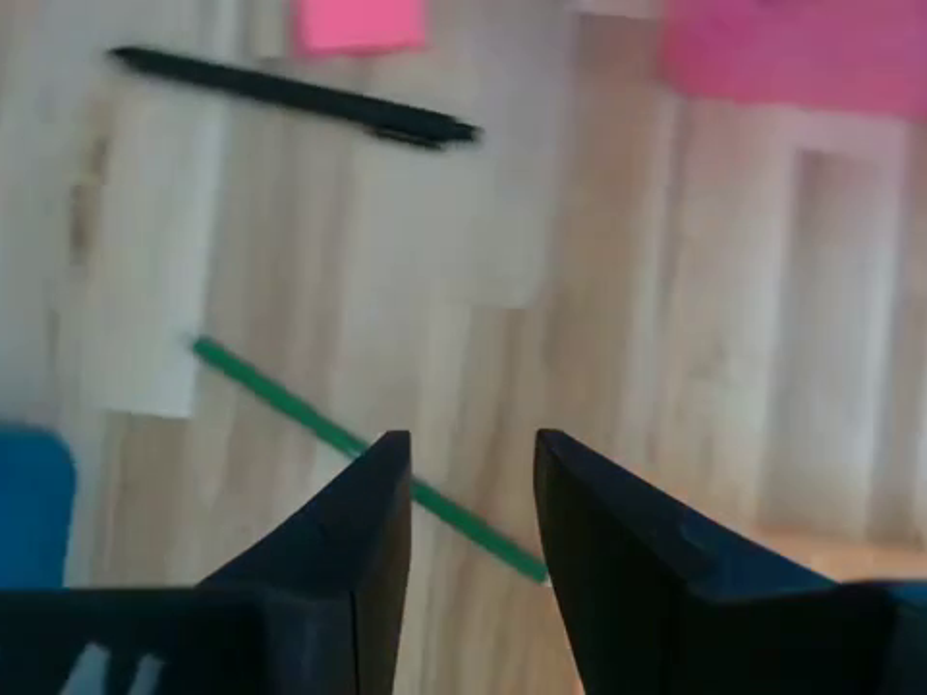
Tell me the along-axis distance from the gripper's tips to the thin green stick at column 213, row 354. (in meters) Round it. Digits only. 0.13
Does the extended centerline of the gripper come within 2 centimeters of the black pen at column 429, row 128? No
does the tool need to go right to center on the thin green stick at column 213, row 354 No
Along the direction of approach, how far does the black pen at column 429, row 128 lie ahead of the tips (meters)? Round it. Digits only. 0.16
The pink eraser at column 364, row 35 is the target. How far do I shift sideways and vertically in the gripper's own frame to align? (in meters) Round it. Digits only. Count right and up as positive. [-0.03, 0.08]
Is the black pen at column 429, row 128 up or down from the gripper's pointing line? up
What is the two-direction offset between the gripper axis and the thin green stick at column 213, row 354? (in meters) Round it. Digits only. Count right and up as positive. [-0.09, -0.03]
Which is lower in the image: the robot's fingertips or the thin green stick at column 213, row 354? The robot's fingertips
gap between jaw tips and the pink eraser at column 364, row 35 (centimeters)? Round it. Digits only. 20
